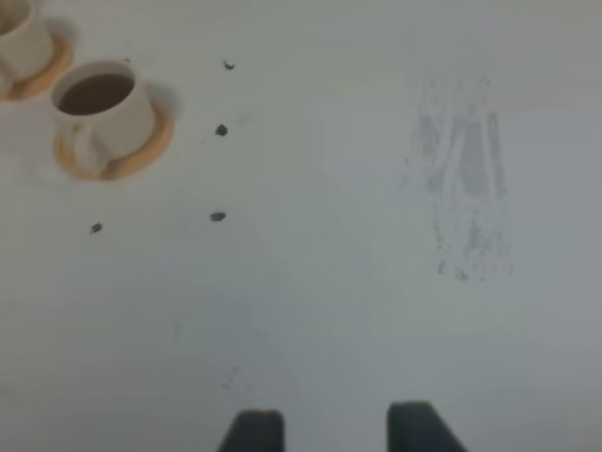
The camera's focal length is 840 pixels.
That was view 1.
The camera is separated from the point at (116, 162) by 51.7 centimeters.
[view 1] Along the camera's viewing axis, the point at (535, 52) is 55.0 centimeters out.
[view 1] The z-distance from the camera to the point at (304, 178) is 50.1 centimeters.
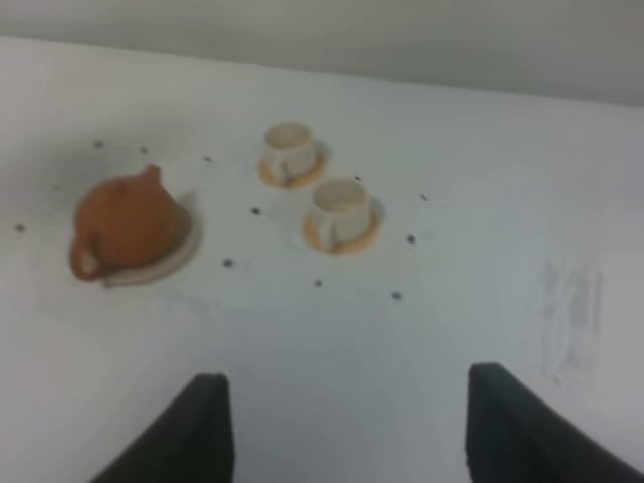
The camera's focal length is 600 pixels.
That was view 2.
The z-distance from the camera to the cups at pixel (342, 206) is 58.0 centimeters.
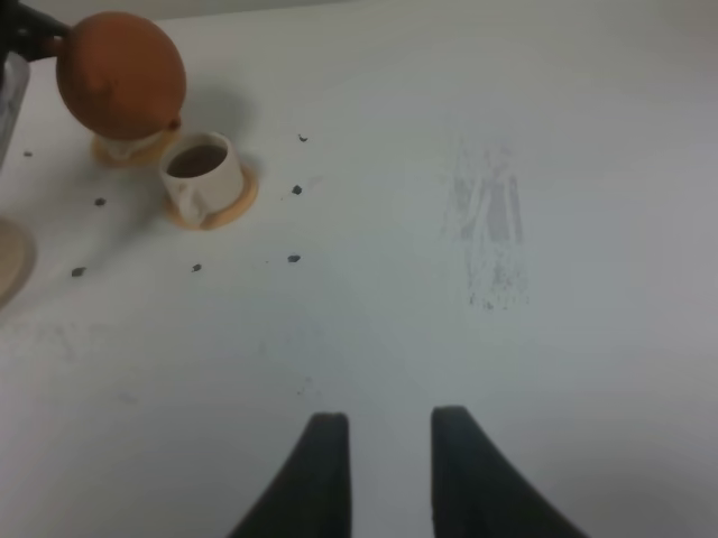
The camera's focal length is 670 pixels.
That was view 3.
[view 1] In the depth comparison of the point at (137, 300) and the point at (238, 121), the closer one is the point at (137, 300).
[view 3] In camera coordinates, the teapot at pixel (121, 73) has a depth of 43.6 centimeters.
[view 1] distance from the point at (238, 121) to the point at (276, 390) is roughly 19.7 centimeters
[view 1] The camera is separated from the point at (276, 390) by 41.1 centimeters.
